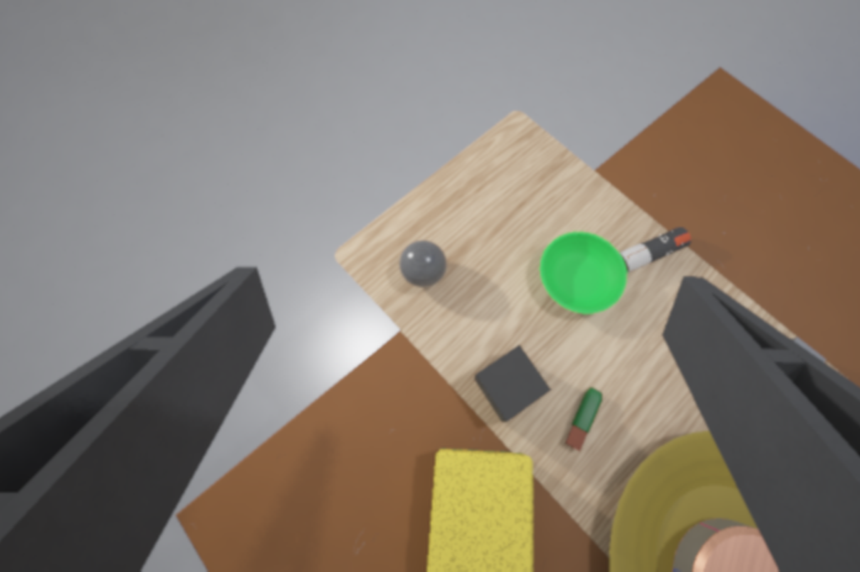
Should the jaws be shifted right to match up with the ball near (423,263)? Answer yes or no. no
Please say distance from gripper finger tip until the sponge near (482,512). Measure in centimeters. Around 25.3 cm, I'd say.
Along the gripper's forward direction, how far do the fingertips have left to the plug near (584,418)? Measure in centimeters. The plug near (584,418) is 14.1 cm ahead.
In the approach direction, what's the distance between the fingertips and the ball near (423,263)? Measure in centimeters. The ball near (423,263) is 21.8 cm ahead.
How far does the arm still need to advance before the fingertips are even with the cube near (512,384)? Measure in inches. That'd be 5.5 in.
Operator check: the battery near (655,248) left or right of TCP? Right, that's it.
